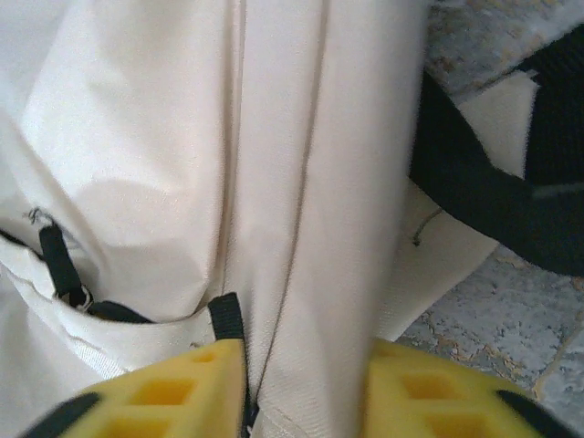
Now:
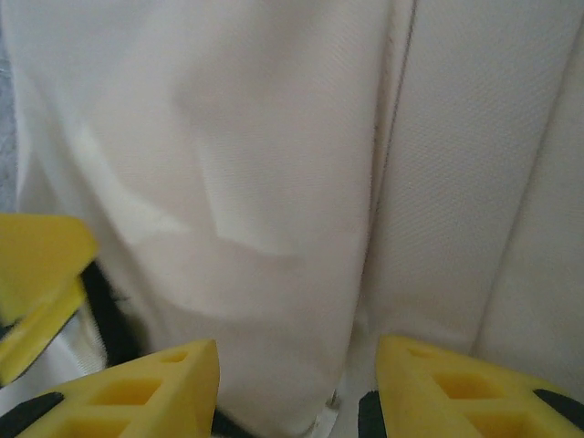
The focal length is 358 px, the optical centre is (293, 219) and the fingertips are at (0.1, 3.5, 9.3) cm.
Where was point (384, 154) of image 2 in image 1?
[234, 109]
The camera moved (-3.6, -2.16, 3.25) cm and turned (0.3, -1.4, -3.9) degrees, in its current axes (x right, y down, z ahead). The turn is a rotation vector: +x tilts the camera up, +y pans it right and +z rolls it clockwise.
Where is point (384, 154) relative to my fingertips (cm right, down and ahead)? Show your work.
Match in image 1: (234, 109)
Lens distortion: small
Corrected for the turn = (234, 109) rotated by (-0.3, 1.4, 3.9) degrees = (251, 108)
Parallax in x = 251 − 384 = -133 px
Pixels from centre = 251 − 293 = -42 px
Depth = (focal length × move right − pixels from centre × move ahead) ÷ parallax = (358 × (-3.6) − (-42) × 3.25) ÷ (-133) = (-1288.8 − (-136.5)) ÷ (-133) = -1152.3 ÷ (-133) = 8.7 cm
Right of the camera = (x − centre x) × depth ÷ focal length = (384 − 293) × 8.7 ÷ 358 = 2.2 cm
Down from the camera = (y − centre y) × depth ÷ focal length = (154 − 219) × 8.7 ÷ 358 = -1.6 cm
From the fingertips = (right, down, depth) − fingertips = (2.2, -1.6, 8.7) − (0.1, 3.5, 9.3) = (2.1, -5.1, -0.6) cm
Between the fingers? no
